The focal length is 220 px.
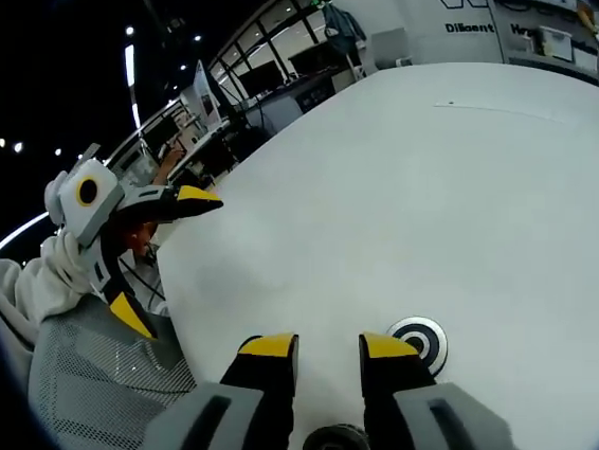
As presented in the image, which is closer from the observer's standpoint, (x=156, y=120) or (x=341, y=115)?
(x=341, y=115)

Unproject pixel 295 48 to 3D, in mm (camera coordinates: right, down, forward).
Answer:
(-158, -3052, 2984)

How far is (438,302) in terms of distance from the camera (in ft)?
0.420

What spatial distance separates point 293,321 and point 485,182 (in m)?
0.234

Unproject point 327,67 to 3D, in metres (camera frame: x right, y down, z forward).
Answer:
(0.263, -1.763, 2.034)

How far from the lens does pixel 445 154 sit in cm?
22.9

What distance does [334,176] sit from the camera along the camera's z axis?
1.013 feet

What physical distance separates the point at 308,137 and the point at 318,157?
133mm

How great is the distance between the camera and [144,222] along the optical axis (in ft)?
0.698

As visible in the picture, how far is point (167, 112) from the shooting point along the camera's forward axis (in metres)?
4.394

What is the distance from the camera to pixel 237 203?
1.345 feet

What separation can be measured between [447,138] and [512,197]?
0.484 feet

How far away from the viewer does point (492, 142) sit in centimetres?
19.8

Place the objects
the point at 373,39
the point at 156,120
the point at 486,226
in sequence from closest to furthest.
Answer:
the point at 486,226
the point at 373,39
the point at 156,120

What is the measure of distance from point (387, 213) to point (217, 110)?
0.671 m

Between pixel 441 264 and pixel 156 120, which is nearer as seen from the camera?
pixel 441 264

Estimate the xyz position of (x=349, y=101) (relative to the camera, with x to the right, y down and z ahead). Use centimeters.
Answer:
(14.4, -37.8, 59.3)

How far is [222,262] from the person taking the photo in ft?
0.975

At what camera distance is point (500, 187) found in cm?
15.5

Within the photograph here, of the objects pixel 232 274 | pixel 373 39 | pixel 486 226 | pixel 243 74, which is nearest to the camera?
pixel 486 226

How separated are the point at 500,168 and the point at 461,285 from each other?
0.156 metres

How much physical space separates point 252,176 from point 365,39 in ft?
7.681

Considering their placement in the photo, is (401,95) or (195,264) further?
(401,95)
